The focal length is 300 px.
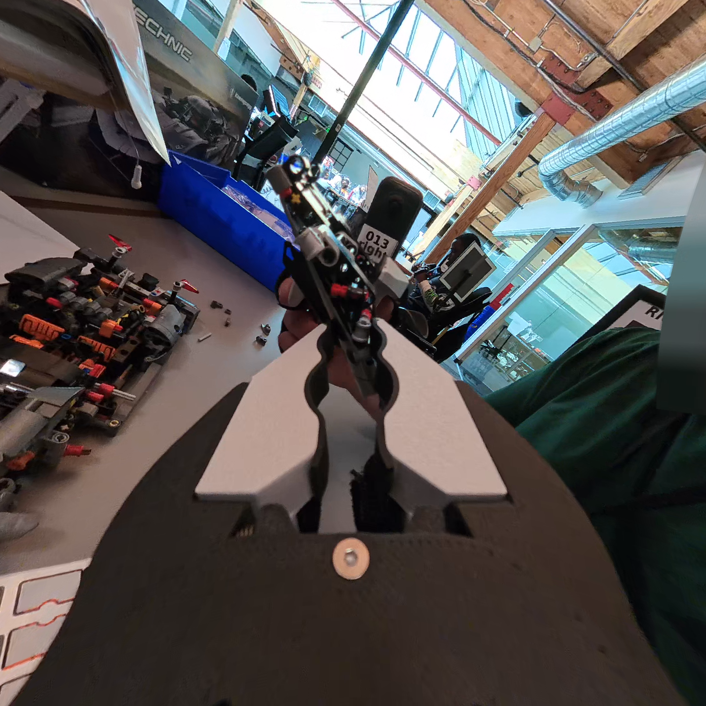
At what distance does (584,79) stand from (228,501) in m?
4.744

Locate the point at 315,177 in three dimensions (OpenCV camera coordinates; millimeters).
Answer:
(-16, -77, 130)

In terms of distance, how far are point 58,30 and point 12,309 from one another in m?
0.204

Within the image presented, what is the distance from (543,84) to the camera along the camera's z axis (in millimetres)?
3271

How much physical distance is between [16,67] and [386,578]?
1.230 ft

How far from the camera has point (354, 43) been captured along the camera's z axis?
4879mm

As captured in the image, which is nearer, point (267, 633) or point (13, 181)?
point (267, 633)

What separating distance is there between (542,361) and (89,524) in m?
4.833

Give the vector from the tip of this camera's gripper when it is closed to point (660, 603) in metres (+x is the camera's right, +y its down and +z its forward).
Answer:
(0.229, 0.201, 0.068)

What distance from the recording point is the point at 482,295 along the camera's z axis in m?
2.112

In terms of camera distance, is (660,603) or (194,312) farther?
(194,312)

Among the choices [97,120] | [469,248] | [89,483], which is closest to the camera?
[89,483]

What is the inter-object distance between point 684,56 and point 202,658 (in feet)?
14.874

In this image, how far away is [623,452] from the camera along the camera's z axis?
0.281 metres

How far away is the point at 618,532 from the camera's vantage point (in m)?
0.261

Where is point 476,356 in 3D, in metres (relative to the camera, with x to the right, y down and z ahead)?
(1.922, 0.049, 4.601)

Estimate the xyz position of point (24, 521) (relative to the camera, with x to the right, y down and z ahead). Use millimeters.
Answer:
(-156, 80, 141)

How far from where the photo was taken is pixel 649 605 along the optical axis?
0.225 m

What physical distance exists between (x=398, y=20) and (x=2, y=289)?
70.88 inches

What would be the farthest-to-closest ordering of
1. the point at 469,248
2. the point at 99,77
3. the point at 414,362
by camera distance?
the point at 469,248
the point at 99,77
the point at 414,362

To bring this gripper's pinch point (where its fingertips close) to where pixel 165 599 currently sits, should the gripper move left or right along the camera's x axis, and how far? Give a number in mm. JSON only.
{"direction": "left", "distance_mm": 28}

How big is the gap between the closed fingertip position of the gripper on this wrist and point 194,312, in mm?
259

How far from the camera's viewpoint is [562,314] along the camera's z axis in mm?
4056

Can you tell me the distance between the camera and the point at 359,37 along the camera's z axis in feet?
15.805

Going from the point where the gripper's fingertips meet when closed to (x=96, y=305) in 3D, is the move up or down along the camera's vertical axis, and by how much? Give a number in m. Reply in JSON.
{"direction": "up", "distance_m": 0.020}

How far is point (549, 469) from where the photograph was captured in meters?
0.067
